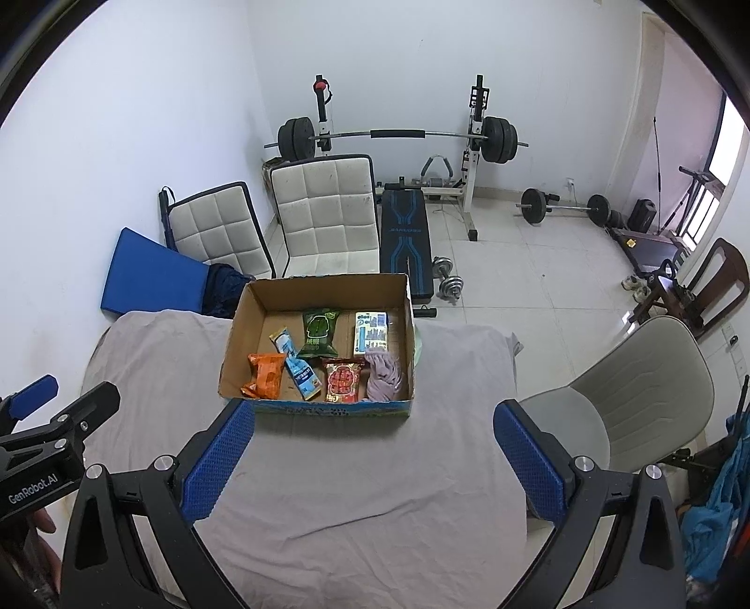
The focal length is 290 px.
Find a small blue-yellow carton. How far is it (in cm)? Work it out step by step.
Pixel: (371, 330)
Edge pixels: (354, 333), (386, 333)
Span in pixels = 386 - 354 = 32 px
Actual span ≈ 6.1 cm
Distance from the camera = focal length × actual span / span in pixels = 290 × 6.1 / 32 = 55.3 cm
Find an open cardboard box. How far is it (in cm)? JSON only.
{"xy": [235, 337], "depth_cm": 51.0}
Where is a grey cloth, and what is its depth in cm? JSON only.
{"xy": [155, 365], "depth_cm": 56.9}
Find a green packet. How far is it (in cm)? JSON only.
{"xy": [321, 330], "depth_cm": 57.0}
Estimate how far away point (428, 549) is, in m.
0.35
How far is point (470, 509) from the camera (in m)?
0.39
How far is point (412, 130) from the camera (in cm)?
151.6
